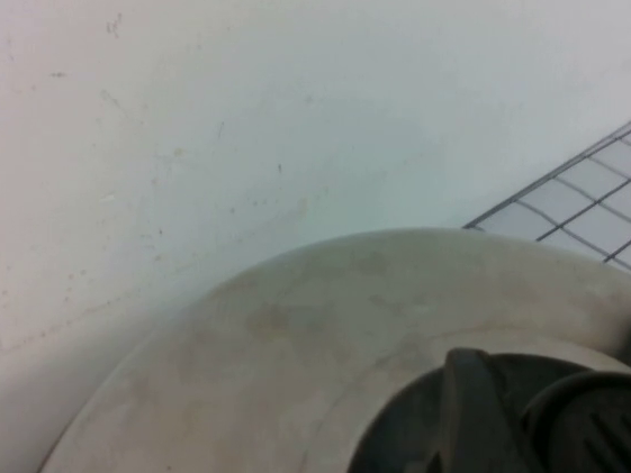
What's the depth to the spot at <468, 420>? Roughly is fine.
around 87 millimetres

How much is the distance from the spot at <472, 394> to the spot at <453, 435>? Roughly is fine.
around 11 millimetres

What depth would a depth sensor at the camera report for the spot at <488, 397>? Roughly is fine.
around 93 millimetres

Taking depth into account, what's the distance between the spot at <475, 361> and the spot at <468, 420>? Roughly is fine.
around 21 millimetres

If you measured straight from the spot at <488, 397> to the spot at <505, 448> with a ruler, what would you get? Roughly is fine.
around 13 millimetres

